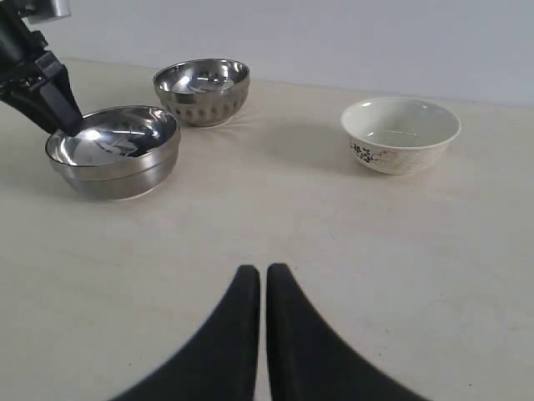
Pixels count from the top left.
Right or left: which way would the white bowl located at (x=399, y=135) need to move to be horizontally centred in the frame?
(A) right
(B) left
(B)
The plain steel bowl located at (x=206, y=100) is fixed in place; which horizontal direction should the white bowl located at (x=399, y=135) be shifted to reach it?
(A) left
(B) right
(A)
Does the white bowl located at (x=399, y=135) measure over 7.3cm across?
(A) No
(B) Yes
(B)
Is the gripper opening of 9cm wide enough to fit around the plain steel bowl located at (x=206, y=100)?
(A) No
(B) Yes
(A)
